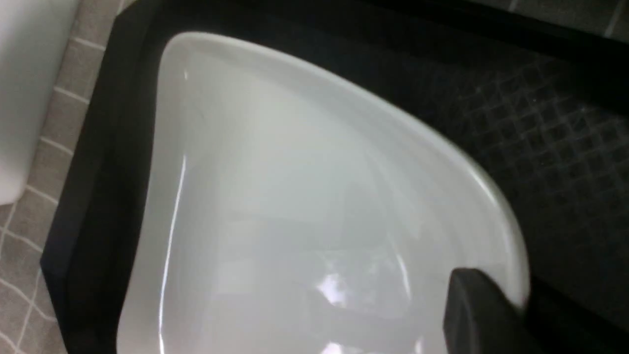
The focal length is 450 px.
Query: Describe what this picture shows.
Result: A glossy white dish with curved edges sits in a black tray with a textured bottom, on a grey surface with a pattern of pale lines, with a dark gripper finger at its rim and part of another white object at the left.
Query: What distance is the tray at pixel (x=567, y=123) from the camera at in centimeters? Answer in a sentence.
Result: The range from the camera to the tray at pixel (x=567, y=123) is 22.3 centimeters.
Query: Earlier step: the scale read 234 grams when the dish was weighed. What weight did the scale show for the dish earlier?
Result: The scale showed 234 grams.
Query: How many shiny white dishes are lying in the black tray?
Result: There is one shiny white dish in the black tray.
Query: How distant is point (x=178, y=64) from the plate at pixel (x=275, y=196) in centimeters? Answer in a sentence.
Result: The vector from the plate at pixel (x=275, y=196) to point (x=178, y=64) has a length of 10.4 centimeters.
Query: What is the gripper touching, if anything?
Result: The dark gripper finger appears to be at the rim of a shiny white dish.
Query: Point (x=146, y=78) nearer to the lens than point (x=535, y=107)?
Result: no
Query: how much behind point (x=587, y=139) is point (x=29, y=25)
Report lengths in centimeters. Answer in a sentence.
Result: The depth gap between point (x=587, y=139) and the farther point (x=29, y=25) is 7.5 centimeters.
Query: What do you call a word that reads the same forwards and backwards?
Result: A word that reads the same forwards and backwards is called a palindrome.
